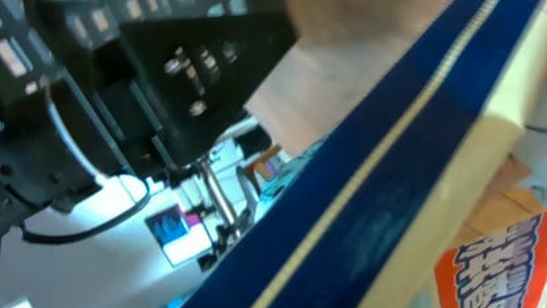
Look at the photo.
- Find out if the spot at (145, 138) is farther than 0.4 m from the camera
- no
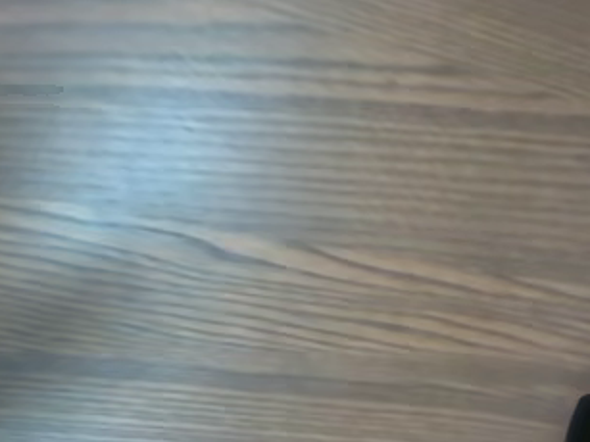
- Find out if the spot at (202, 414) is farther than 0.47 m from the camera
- no
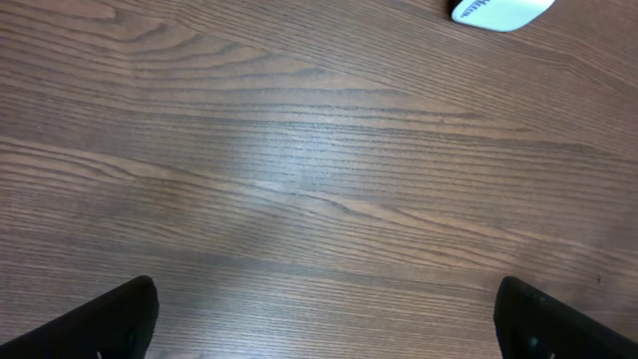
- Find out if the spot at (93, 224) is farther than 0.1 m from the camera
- yes
